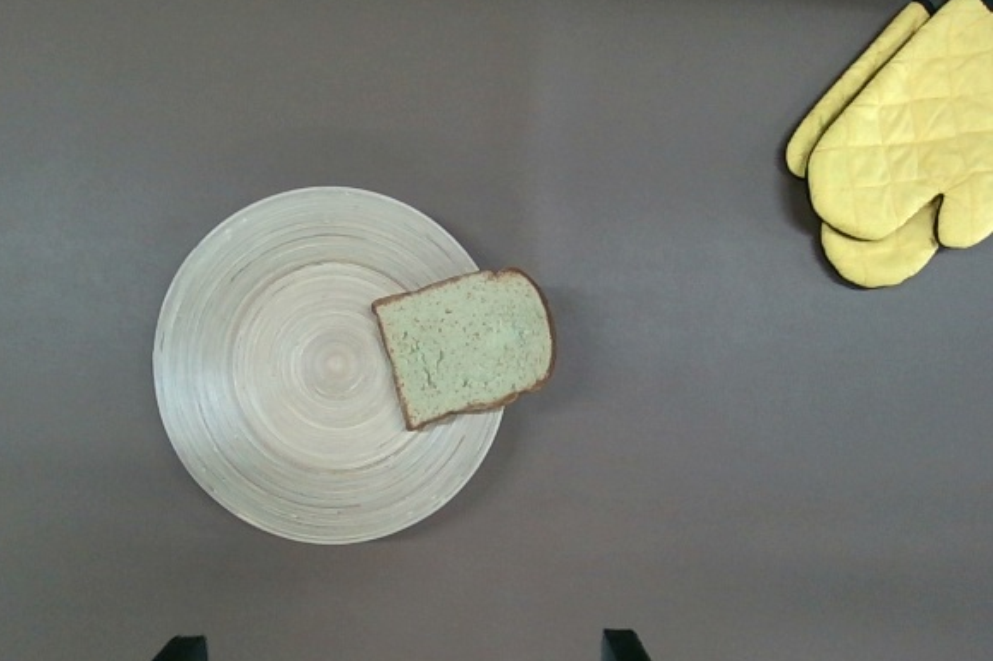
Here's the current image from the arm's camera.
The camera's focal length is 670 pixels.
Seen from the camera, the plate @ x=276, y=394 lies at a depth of 59.2 centimeters.
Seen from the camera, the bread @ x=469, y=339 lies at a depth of 54.3 centimeters.
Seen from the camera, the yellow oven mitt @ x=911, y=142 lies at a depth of 54.8 centimeters.
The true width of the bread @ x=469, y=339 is 13.8 centimeters.
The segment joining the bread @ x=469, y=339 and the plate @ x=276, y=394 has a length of 18.3 centimeters.
